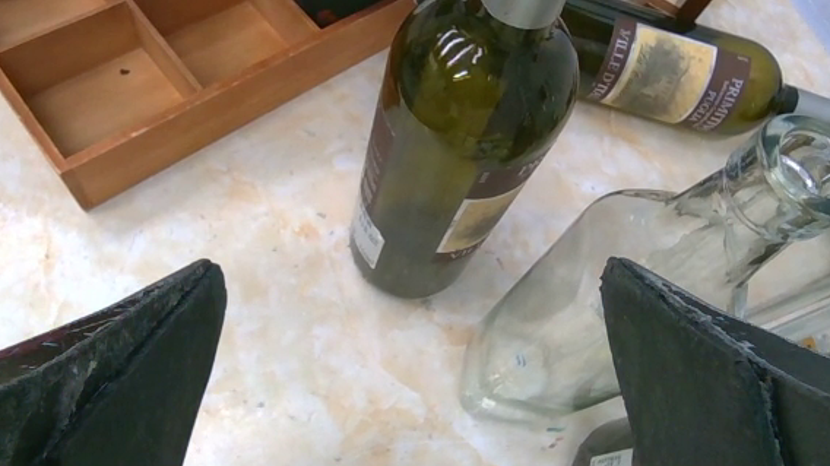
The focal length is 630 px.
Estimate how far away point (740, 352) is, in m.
0.091
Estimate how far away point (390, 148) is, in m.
0.257
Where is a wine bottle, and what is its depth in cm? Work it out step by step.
Position in the image: (482, 78)
Opposite edges: (401, 28), (577, 80)
Size in the image = √((577 - 401)² + (80 - 28)²) = 184 px
Physical size ≈ 6.8 cm
Depth = focal length × physical size / size in the image = 630 × 6.8 / 184 = 23.3 cm
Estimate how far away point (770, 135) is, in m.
0.157
